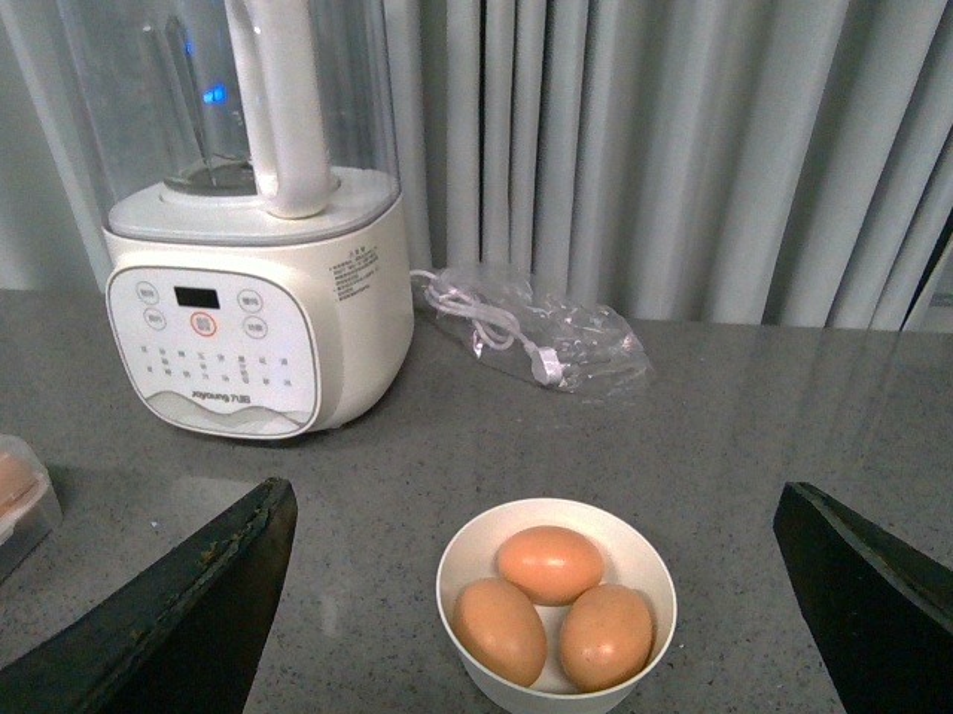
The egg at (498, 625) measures 0.051 m across.
